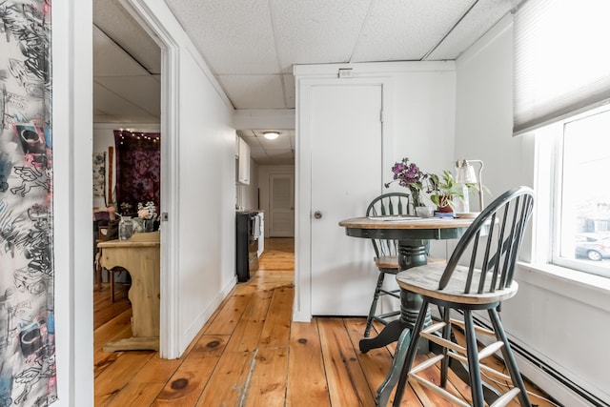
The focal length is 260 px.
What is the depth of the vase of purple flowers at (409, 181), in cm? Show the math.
Opposite edges: (387, 182), (423, 206)
True size ~ 25.8 cm
Size in the image = sqrt((423 - 387)**2 + (206 - 182)**2) = 43 px
Depth = focal length * true size / size in the image = 260 * 25.8 / 43 = 156.0 cm
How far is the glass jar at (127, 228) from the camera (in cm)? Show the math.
Opposite edges: (126, 216), (125, 240)
True size ~ 17.8 cm
Size in the image = sqrt((126 - 125)**2 + (240 - 216)**2) = 24 px
Depth = focal length * true size / size in the image = 260 * 17.8 / 24 = 192.8 cm
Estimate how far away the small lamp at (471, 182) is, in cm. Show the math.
Opposite edges: (467, 159), (467, 212)
True size ~ 30.1 cm
Size in the image = 212 - 159 = 53 px
Depth = focal length * true size / size in the image = 260 * 30.1 / 53 = 147.7 cm
